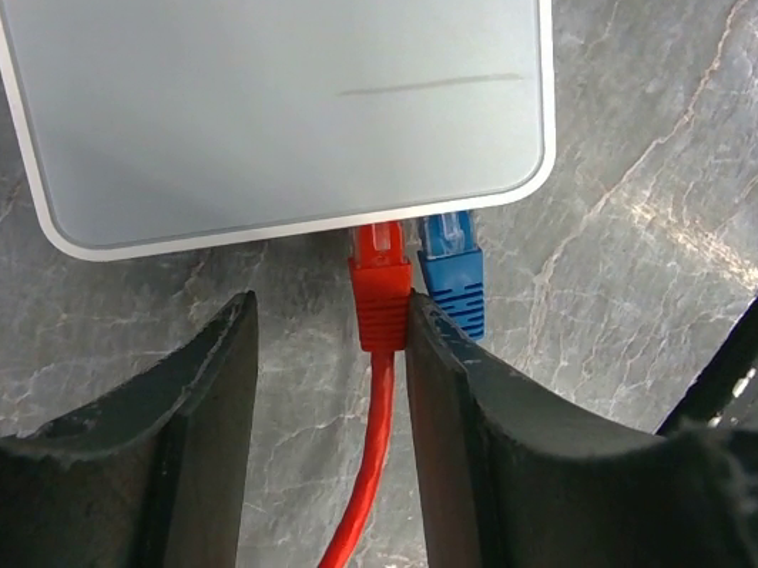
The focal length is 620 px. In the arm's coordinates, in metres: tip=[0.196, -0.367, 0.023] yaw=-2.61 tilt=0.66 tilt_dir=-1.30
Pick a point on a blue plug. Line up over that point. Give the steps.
Blue plug: pixel (452, 272)
Spot straight below the gripper: (322, 286)
Offset right in the picture ≈ 0.028 m
Offset up in the picture ≈ 0.009 m
Picture right, in the arm's axes = (cos(yaw), sin(yaw)) = (cos(-2.61), sin(-2.61)) = (-0.862, -0.507)
Picture up, in the arm's axes = (-sin(yaw), cos(yaw)) = (0.507, -0.862)
Move = offset right × picture right + offset up × picture up = 0.028 × (-0.862, -0.507) + 0.009 × (0.507, -0.862) = (-0.020, -0.022) m
Goal = tip + move = (0.196, -0.367) + (-0.020, -0.022) = (0.176, -0.389) m
Distance to move = √((-0.020)² + (-0.022)²) = 0.030 m
Lined up before the move (within 0.02 m)? 0.030 ≥ 0.02, so no
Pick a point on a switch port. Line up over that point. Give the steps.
Switch port: pixel (376, 215)
Spot straight below the gripper: (322, 286)
Offset right in the picture ≈ 0.005 m
Offset up in the picture ≈ 0.027 m
Picture right, in the arm's axes = (cos(yaw), sin(yaw)) = (cos(-2.61), sin(-2.61)) = (-0.862, -0.507)
Picture up, in the arm's axes = (-sin(yaw), cos(yaw)) = (0.507, -0.862)
Move = offset right × picture right + offset up × picture up = 0.005 × (-0.862, -0.507) + 0.027 × (0.507, -0.862) = (0.009, -0.026) m
Goal = tip + move = (0.196, -0.367) + (0.009, -0.026) = (0.205, -0.393) m
Distance to move = √(0.009² + (-0.026)²) = 0.028 m
Lined up before the move (within 0.02 m)? 0.028 ≥ 0.02, so no
